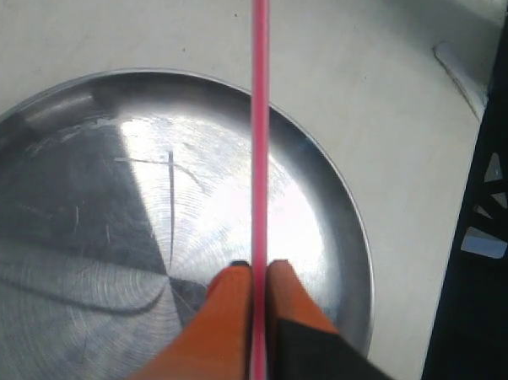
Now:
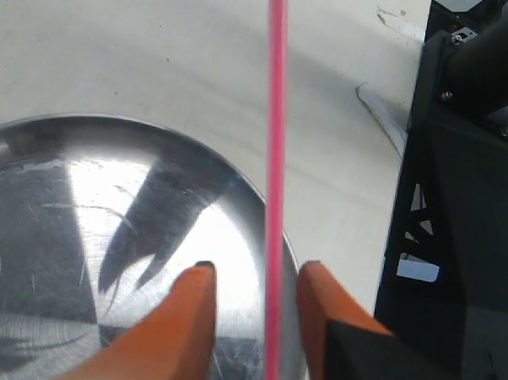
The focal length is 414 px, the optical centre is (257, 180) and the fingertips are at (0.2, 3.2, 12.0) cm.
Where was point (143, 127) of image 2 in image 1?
[209, 84]
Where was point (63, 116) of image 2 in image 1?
[133, 72]
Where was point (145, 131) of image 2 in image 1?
[211, 88]
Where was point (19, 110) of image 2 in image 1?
[93, 64]
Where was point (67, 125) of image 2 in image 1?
[137, 80]
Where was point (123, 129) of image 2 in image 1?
[190, 86]
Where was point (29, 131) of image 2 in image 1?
[101, 86]
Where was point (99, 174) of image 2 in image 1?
[168, 131]
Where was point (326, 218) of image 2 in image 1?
[396, 185]
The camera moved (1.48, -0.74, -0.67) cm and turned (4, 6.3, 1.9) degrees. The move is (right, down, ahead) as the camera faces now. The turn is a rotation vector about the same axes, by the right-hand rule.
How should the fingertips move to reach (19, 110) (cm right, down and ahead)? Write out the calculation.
Match in image 1: (93, 64)
Lens distortion: small, but the shift is too small to rely on once the turn is undone
Depth ≈ 27.0 cm
Right of the camera ≈ -15.3 cm
Down from the camera ≈ -4.5 cm
Offset = (right, down, depth) - fingertips = (-15.3, -4.5, 27.0) - (0.2, 3.2, 12.0) = (-15.5, -7.7, 15.0) cm
Between the fingers? no
